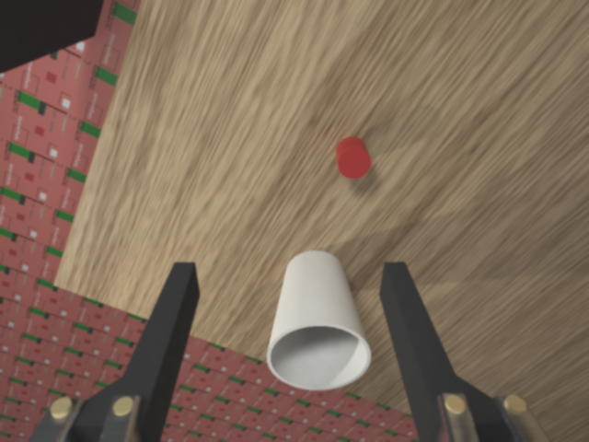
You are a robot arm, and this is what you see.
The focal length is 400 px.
The z-distance from the camera to the cup at pixel x=317, y=346 is 15.0in.
The z-distance from the camera to the spot at pixel x=516, y=124 is 12.9in.
The z-distance from the camera to the spot at pixel x=105, y=111 is 43.4in.
The z-distance from the camera to the cylinder at pixel x=352, y=157 is 12.5in.
The z-distance from the camera to the spot at pixel x=295, y=68 is 12.0in.
The z-distance from the camera to the spot at pixel x=40, y=168 is 47.3in.
Between the cup at pixel x=317, y=346 and the cylinder at pixel x=352, y=157, the distance is 7.2in.
